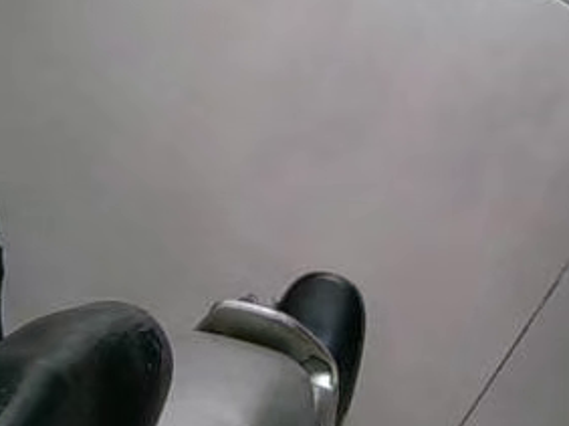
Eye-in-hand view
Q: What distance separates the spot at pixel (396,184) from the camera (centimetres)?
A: It's roughly 62.7 cm from the lens.
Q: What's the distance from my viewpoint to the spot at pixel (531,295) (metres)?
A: It's roughly 0.612 m from the lens.
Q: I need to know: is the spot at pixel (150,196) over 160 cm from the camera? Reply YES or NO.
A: NO.
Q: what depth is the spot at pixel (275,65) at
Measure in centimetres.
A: Maybe 64.1 cm.
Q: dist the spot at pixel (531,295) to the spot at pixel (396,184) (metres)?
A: They're about 0.134 m apart.
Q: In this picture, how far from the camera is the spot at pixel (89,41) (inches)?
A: Approximately 26.0 in.
